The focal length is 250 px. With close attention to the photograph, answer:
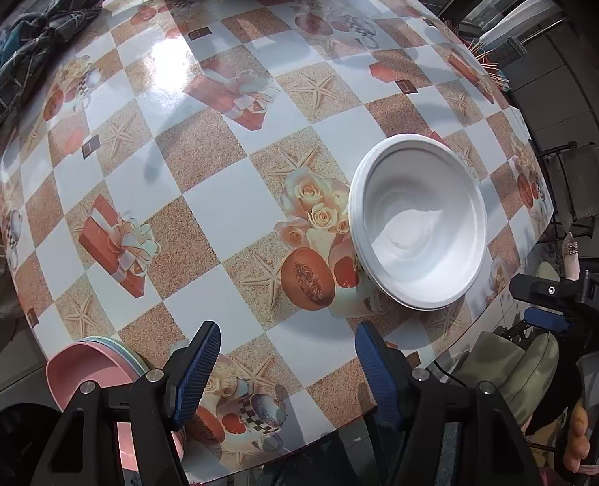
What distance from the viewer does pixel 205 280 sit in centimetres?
18.6

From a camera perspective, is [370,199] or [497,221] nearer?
[370,199]

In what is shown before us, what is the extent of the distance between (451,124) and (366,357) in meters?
0.281

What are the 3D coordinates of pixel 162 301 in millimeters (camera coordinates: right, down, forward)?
(-113, 47, 180)

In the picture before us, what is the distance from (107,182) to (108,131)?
0.058 m

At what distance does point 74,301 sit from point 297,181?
244mm

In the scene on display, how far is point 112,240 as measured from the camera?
17.5 cm

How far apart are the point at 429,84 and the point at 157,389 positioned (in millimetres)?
366

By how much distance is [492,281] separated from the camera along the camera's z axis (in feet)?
0.753

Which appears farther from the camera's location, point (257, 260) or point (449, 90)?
point (449, 90)

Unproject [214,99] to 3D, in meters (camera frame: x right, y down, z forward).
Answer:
(-0.076, -0.134, 0.194)

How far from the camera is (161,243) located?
0.183 metres

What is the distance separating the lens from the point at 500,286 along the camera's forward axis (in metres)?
0.232

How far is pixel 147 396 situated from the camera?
5.6cm

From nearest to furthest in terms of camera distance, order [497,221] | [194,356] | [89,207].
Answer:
[194,356]
[89,207]
[497,221]

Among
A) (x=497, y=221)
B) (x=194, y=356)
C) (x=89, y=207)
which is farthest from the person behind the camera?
(x=497, y=221)

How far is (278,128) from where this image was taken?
20.2cm

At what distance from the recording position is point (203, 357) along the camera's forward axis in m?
0.087

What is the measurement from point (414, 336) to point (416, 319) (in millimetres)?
17

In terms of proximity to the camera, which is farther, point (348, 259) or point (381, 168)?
point (348, 259)

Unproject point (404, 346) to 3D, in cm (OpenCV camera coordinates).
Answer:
(10.1, 9.7, 20.7)

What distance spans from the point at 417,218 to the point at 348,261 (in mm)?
76

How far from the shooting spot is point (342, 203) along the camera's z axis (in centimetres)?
20.7
